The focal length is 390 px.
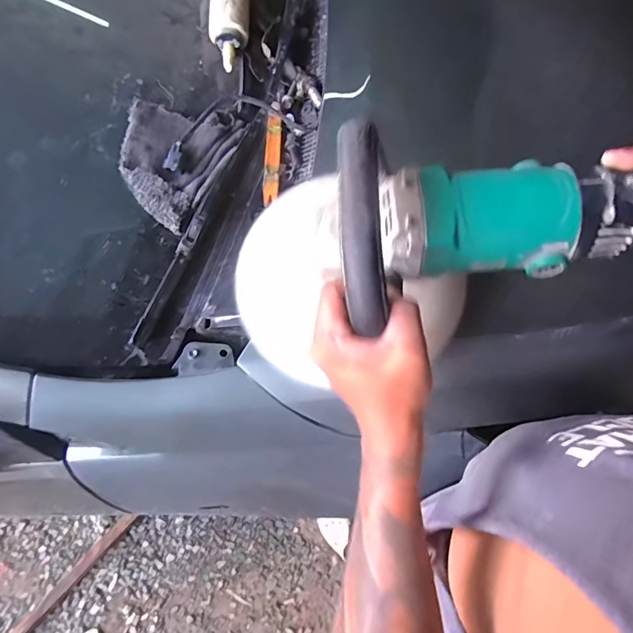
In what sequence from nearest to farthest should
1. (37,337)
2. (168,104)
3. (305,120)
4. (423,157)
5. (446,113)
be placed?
(37,337)
(168,104)
(305,120)
(446,113)
(423,157)

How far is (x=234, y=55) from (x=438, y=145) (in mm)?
474

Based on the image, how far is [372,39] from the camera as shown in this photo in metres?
0.718

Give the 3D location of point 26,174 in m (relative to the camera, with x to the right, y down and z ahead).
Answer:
(-0.325, -0.159, 0.443)

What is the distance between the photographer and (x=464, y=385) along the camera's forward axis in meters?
0.446

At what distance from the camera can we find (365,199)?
0.261m

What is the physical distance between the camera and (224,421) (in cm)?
48.3

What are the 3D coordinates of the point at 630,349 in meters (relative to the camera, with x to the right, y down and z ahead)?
(0.354, 0.037, 0.445)

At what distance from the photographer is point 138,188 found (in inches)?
18.84

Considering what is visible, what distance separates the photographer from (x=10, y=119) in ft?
1.475

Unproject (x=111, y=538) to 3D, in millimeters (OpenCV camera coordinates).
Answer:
(-632, 682, 1216)

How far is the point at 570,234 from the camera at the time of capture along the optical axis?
0.316m

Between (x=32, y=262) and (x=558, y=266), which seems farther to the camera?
(x=32, y=262)

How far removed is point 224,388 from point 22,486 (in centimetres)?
33.6

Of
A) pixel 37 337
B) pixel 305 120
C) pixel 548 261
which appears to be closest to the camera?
pixel 548 261

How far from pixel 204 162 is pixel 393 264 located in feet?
1.054

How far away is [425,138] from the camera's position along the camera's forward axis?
2.765 feet

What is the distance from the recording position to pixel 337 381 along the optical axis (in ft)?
0.906

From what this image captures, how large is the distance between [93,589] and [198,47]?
4.734ft

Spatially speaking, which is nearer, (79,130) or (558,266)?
(558,266)

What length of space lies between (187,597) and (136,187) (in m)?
1.223

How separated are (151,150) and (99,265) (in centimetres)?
16.3

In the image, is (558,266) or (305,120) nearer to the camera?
(558,266)
